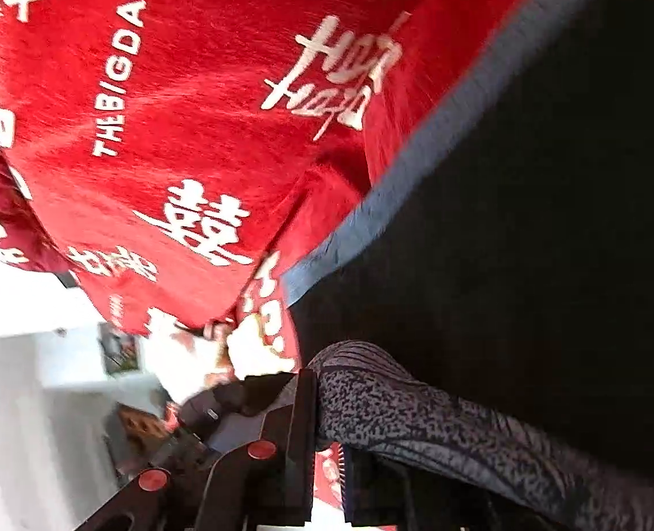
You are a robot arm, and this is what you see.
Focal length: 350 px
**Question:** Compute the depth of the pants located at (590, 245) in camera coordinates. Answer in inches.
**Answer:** 5.0 inches

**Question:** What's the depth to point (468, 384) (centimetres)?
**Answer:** 20.3 centimetres

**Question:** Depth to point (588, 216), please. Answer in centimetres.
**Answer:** 12.6 centimetres

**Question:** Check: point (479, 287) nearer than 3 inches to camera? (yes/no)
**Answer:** No

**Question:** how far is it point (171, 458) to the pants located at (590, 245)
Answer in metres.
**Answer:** 0.336 metres

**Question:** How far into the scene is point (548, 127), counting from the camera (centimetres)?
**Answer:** 13.9 centimetres

